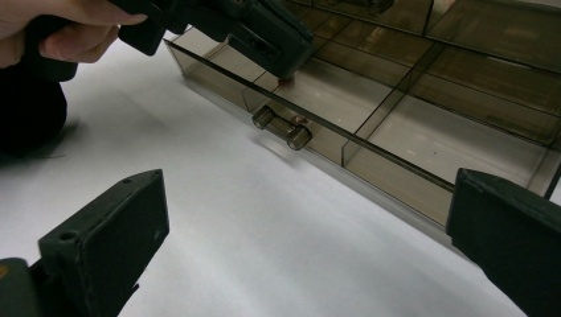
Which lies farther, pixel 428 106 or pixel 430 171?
pixel 428 106

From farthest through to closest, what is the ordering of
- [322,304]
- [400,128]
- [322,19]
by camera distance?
[322,19]
[400,128]
[322,304]

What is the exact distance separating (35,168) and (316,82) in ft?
0.627

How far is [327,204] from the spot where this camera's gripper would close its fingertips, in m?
0.034

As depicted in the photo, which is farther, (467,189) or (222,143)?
(222,143)

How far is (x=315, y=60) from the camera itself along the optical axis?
0.205 m

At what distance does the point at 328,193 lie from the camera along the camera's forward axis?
0.142 meters

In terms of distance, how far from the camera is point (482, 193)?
69 mm

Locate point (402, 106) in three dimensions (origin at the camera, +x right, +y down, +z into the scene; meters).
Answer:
(0.072, -0.030, 0.167)

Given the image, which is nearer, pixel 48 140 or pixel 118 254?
pixel 118 254

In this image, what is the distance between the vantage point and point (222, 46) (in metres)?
0.233

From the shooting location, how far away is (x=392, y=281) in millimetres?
114

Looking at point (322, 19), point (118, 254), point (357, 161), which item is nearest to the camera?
point (118, 254)

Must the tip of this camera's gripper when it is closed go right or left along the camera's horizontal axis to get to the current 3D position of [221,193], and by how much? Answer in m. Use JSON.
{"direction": "left", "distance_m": 0.039}

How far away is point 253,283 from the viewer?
4.80 inches

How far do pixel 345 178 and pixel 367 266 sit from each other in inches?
1.71

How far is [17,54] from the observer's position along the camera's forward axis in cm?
12.9

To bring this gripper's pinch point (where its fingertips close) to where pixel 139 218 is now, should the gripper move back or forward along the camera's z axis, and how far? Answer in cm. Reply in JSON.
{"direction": "back", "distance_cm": 4.9}

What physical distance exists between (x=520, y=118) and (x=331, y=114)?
94mm

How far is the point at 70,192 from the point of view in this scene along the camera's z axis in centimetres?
16.7

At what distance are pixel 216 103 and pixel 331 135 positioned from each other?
0.096 metres

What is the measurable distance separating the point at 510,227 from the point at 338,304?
0.071 m

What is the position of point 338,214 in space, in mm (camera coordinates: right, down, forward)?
(27, 27, 135)

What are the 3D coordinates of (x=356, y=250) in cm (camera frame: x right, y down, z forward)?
(3.3, 4.0, 12.4)

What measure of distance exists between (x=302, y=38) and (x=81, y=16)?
0.311ft

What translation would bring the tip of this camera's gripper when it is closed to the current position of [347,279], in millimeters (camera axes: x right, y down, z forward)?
(19, 43, 5)

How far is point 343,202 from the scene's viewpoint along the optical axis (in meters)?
0.138
